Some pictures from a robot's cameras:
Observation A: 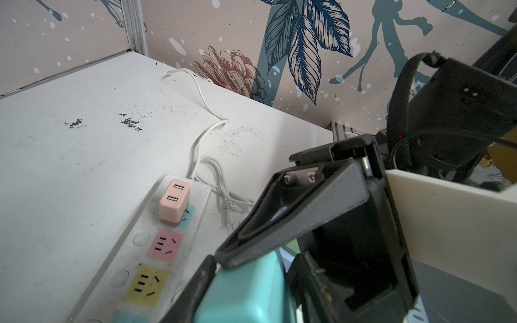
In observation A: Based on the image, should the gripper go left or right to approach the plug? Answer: Left
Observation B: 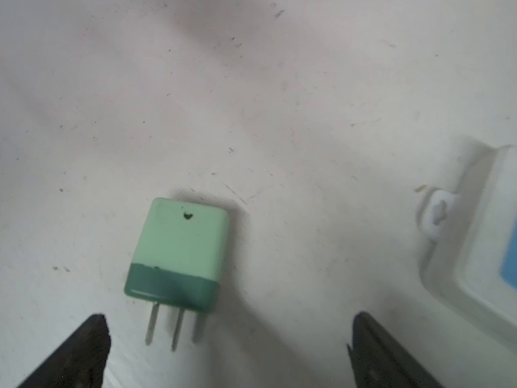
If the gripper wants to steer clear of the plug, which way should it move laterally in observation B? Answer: Right
